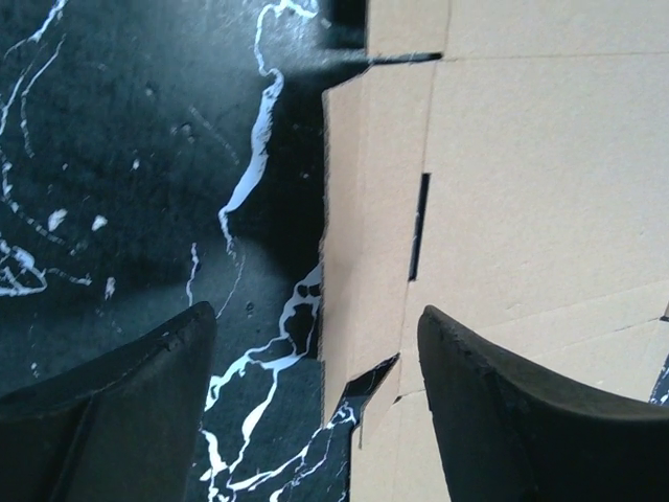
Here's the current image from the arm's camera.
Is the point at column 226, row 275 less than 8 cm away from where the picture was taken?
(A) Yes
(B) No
(B)

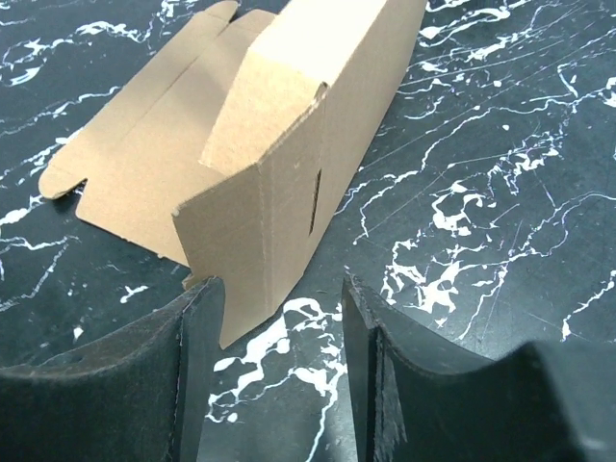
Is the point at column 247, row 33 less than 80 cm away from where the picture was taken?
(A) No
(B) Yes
(B)

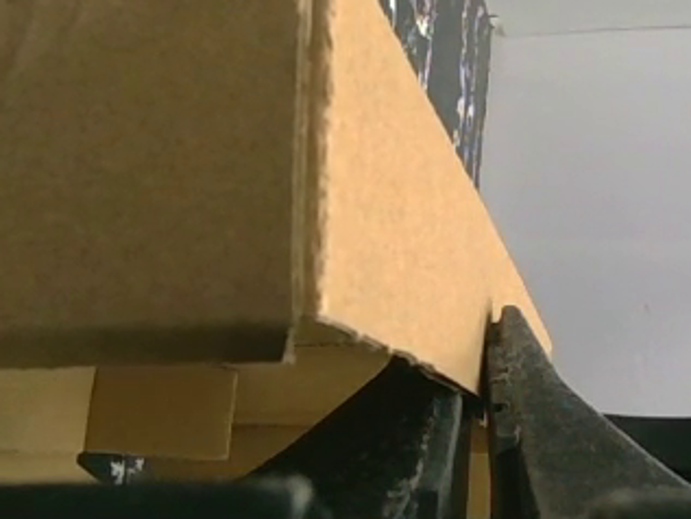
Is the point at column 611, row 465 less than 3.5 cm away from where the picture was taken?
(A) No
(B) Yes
(A)

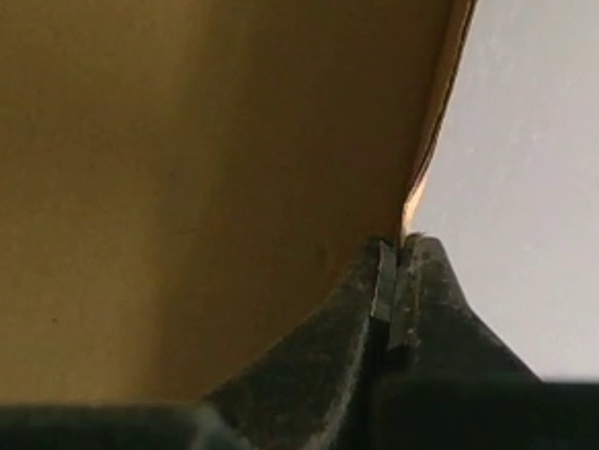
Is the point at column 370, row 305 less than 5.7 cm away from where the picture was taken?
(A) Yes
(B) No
(B)

